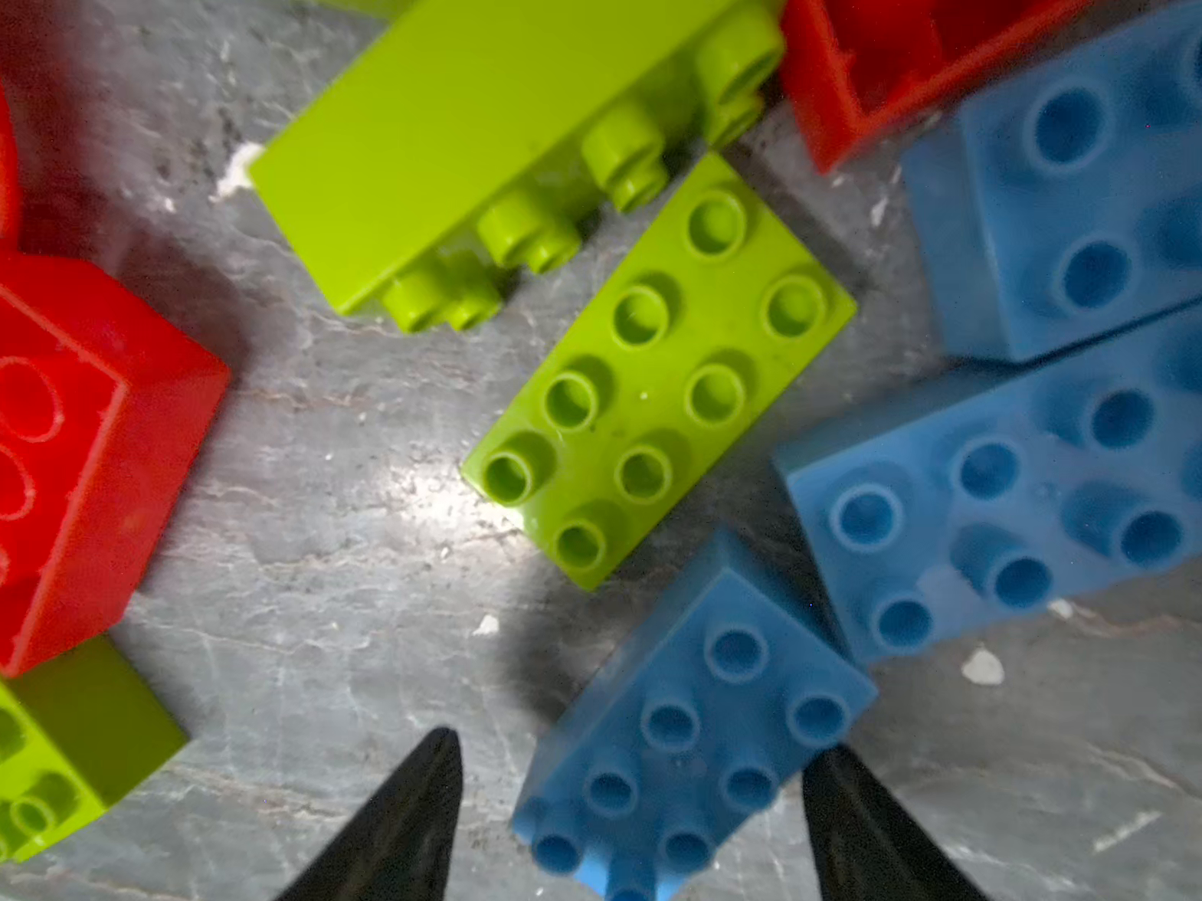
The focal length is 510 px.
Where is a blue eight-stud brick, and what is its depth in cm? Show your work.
Position in the image: (696, 739)
Endpoints: (574, 874), (801, 608)
Size in the image = sqrt((801 - 574)^2 + (874 - 608)^2) = 350 px
Physical size: about 6.0 cm
Distance = focal length * physical size / size in the image = 510 * 6.0 / 350 = 8.7 cm
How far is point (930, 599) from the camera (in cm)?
7.4
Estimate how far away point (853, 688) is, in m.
0.079
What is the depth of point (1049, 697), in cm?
9.8
